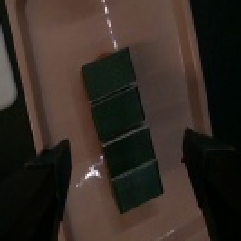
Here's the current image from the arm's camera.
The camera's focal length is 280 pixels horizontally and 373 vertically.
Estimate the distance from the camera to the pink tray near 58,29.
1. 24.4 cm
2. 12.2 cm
1
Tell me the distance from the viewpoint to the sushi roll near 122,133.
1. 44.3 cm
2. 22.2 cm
2
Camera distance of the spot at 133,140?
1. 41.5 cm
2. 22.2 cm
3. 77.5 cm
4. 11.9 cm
2
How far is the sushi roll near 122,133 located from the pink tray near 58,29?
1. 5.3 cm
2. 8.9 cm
2
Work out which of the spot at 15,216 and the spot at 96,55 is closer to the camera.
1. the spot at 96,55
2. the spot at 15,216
2
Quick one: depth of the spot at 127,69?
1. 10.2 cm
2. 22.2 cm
2
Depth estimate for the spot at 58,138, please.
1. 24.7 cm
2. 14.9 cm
1
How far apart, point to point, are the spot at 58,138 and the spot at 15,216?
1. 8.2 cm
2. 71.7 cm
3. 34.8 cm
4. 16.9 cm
4
